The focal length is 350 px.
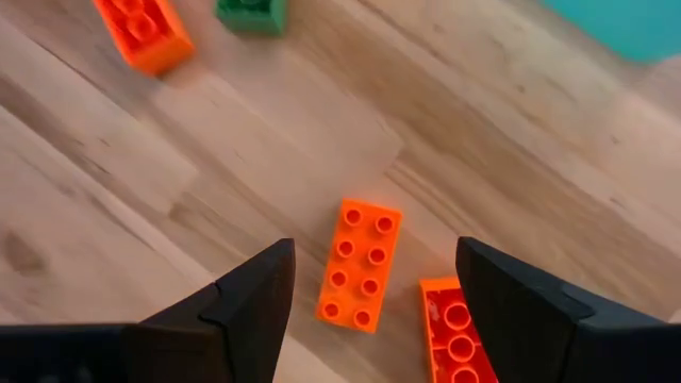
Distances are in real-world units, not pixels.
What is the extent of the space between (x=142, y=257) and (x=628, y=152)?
28.6cm

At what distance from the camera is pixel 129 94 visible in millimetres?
205

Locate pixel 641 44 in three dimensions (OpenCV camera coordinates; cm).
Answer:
(16.2, -8.1, 18.7)

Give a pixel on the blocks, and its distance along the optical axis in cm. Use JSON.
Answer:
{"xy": [360, 265], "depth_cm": 17.5}

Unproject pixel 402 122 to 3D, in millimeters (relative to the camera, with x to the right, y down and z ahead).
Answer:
(32, -40, 196)

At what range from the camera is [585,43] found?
7.52 inches

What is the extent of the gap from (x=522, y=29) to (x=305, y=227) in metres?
0.167

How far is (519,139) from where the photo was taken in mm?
193

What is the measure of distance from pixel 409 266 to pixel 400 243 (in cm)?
1.4

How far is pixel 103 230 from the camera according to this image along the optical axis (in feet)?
0.673

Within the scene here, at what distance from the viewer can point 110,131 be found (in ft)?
0.673

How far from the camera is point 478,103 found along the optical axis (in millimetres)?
194

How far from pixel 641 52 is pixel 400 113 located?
0.445 ft

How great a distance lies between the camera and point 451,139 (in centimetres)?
19.5

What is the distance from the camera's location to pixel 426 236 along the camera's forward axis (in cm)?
19.5

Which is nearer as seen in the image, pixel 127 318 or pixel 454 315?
pixel 454 315
